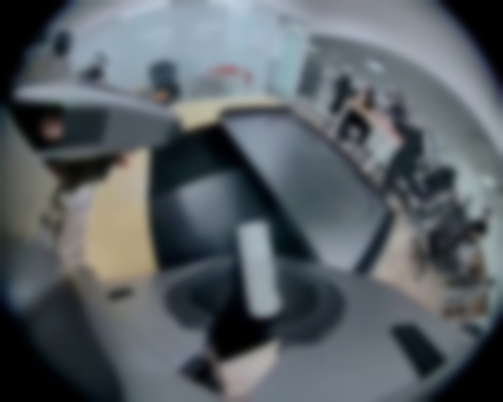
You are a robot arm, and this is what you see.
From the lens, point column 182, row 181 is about 152 mm away.
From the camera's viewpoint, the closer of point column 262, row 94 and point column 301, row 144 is point column 301, row 144.
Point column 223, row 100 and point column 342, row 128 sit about 2139 mm from each other.
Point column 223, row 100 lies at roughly 360 mm from the camera.
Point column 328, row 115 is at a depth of 2408 mm.
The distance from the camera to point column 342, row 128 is 1537 mm.
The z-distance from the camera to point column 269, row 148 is 123 mm.
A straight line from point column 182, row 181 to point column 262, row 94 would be 3696 mm long.
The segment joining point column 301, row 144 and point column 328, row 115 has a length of 3639 mm.
